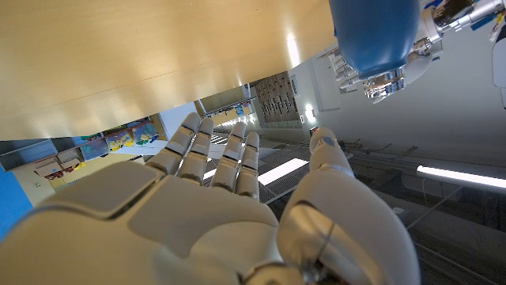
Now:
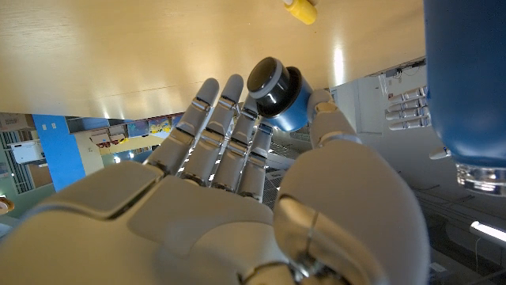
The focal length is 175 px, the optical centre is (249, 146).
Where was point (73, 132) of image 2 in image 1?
[11, 169]
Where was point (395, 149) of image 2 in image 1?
[352, 119]
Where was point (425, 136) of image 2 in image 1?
[374, 104]
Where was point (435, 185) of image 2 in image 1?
[387, 144]
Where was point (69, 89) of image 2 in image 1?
out of view
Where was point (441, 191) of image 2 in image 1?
[392, 148]
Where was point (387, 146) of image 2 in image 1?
[346, 119]
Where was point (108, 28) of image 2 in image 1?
[37, 14]
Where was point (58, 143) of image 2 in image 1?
out of view
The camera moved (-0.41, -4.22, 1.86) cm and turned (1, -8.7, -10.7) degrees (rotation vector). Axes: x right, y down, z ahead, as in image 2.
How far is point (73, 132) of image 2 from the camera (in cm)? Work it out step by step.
In image 1: (11, 169)
Lens distortion: small
Corrected for the turn = (11, 169) rotated by (-1, 8.7, 10.7) degrees = (74, 133)
Disparity in x = 74 - 73 = 1 px, too small to triangulate
Depth: about 408.5 cm
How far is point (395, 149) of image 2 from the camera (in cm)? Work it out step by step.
In image 1: (352, 119)
Lens distortion: small
Corrected for the turn = (352, 119) rotated by (-1, 8.7, 10.7) degrees = (395, 144)
Disparity in y = 144 - 149 = -5 px, too small to triangulate
Depth: about 368.1 cm
